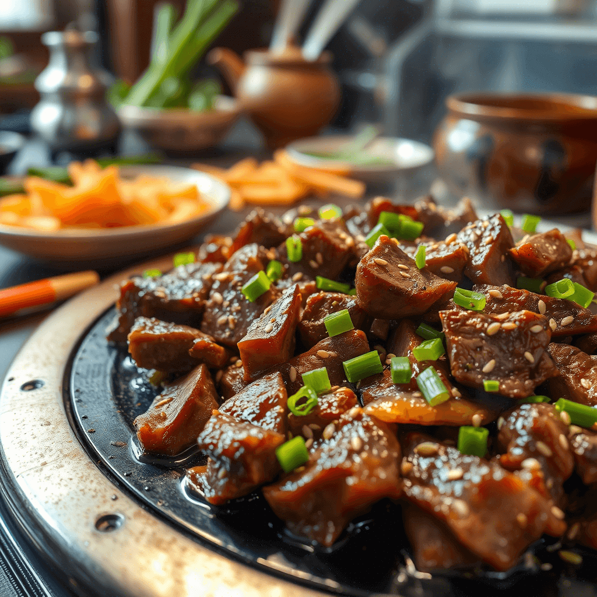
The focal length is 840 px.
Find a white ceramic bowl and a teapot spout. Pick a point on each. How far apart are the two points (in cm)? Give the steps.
White ceramic bowl: pixel (378, 148), depth ≈ 90.3 cm
Teapot spout: pixel (227, 65), depth ≈ 95.4 cm
Offset across the image ≈ 19.7 cm
Depth offset = 95.4 - 90.3 = 5.1 cm
Distance = √(offset across the image² + depth offset²) = √(19.7² + 5.1²) = 20.3 cm
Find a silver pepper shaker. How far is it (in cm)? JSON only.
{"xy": [74, 97], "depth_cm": 87.9}
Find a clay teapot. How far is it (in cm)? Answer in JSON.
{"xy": [281, 91], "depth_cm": 92.1}
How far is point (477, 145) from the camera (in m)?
0.707
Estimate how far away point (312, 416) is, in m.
0.483
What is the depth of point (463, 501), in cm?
45.1
